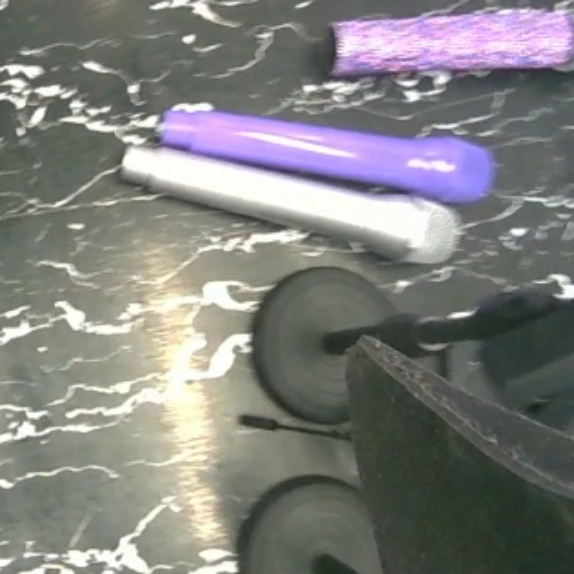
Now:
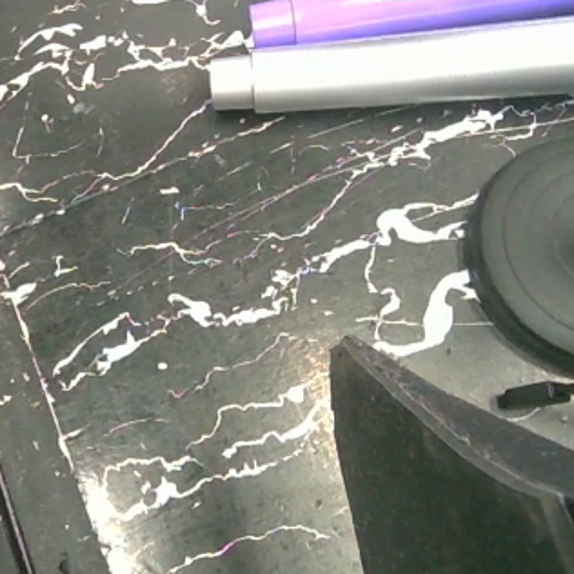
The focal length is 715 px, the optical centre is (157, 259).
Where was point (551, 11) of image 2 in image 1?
[355, 180]
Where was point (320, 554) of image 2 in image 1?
[110, 486]
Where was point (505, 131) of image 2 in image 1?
[303, 248]
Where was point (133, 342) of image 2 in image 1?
[26, 328]
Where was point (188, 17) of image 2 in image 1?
[120, 92]
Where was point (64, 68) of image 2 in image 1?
[19, 104]
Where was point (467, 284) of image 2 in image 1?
[247, 343]
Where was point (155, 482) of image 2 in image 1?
[19, 423]
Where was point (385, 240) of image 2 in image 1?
[207, 301]
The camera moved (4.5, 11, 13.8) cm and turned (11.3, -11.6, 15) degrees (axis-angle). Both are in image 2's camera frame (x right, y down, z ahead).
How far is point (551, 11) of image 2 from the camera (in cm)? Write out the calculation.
In image 1: (355, 180)
Lens distortion: small
With the camera's turn undone = (355, 180) rotated by (-11.3, 11.6, -15) degrees = (507, 248)
Shift in y = 248 - 11 = 237 px
Pixels from centre = 248 - 259 = -11 px
Depth = (focal length × move down - pixels from centre × move ahead) / shift = (715 × 11 - (-11) × 13.8) / 237 = (7865 - (-151.8)) / 237 = 8016.8 / 237 = 33.8 cm
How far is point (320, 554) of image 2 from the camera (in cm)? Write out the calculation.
In image 1: (110, 486)
Lens distortion: small
With the camera's turn undone = (110, 486) rotated by (-11.3, 11.6, -15) degrees = (344, 643)
Shift in y = 643 - 554 = 89 px
Pixels from centre = 643 - 259 = 384 px
Depth = (focal length × move down - pixels from centre × move ahead) / shift = (715 × 11 - 384 × 13.8) / 89 = (7865 - 5299.2) / 89 = 2565.8 / 89 = 28.8 cm
